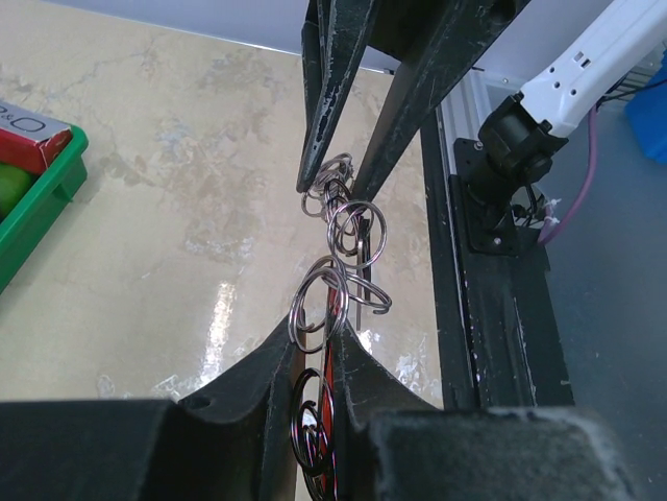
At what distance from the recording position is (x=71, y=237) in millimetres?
430

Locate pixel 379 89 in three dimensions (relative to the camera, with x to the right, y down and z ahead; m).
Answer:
(0.065, -0.268, 0.660)

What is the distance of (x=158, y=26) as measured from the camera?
2.058 ft

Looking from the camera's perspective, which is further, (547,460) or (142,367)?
(142,367)

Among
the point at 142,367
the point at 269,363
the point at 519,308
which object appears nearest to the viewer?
the point at 269,363

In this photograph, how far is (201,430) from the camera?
42 mm

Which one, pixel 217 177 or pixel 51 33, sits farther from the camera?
pixel 51 33

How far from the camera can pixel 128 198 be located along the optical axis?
0.467 metres

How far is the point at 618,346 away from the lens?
1.612 feet

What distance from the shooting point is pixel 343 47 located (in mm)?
129

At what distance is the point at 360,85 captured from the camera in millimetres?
655

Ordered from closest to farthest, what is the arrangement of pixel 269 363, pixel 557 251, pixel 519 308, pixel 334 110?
pixel 269 363, pixel 334 110, pixel 519 308, pixel 557 251

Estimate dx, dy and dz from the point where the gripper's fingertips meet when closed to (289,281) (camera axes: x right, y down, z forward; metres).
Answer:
(-0.049, 0.006, 0.308)

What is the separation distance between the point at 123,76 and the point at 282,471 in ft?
2.052

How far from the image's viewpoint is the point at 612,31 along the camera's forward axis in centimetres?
37.5

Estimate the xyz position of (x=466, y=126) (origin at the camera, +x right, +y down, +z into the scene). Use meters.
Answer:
(0.202, -0.203, 0.649)

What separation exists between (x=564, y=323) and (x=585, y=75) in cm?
27.9

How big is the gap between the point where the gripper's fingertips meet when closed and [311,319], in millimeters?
296

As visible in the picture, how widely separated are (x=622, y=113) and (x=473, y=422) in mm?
926

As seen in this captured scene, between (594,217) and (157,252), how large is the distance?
59.9 centimetres

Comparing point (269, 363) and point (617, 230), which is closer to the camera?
point (269, 363)

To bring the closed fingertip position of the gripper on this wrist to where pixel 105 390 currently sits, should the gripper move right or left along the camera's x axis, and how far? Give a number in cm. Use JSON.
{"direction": "left", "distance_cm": 20.5}

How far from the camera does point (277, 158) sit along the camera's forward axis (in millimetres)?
542

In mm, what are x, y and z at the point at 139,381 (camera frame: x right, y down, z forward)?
(-187, 119, 375)

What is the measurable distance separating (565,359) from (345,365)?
46.6cm

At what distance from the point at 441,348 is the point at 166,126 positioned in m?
0.443

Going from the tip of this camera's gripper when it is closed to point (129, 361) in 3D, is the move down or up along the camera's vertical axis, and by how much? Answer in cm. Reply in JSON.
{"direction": "down", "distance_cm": 7.8}
